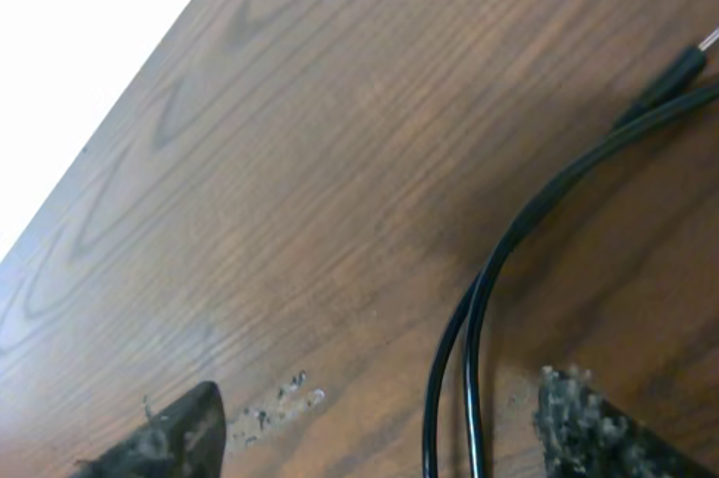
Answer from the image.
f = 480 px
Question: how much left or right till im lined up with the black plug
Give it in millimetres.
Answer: 86 to the right

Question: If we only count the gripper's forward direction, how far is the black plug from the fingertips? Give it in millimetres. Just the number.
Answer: 67

